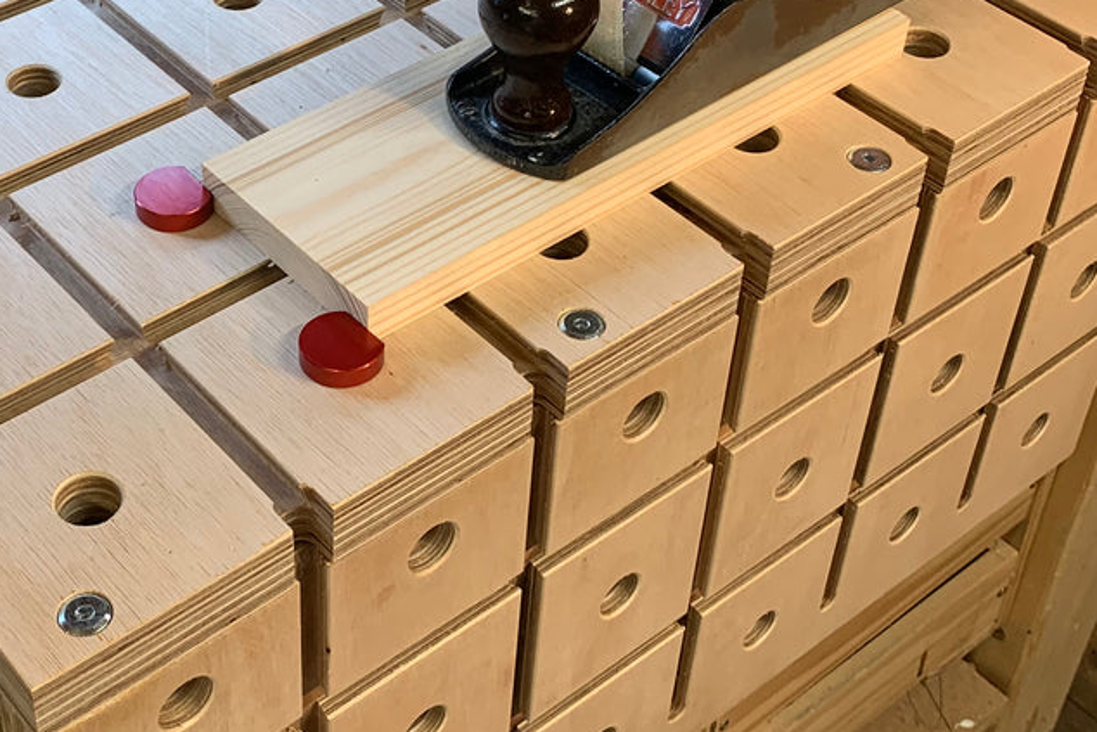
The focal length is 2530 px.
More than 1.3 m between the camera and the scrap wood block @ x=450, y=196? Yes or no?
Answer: no
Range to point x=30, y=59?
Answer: 0.991 m
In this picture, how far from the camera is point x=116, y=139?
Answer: 0.954 m
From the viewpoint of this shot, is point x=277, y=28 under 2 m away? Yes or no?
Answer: yes
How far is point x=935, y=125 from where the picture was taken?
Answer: 0.943 m
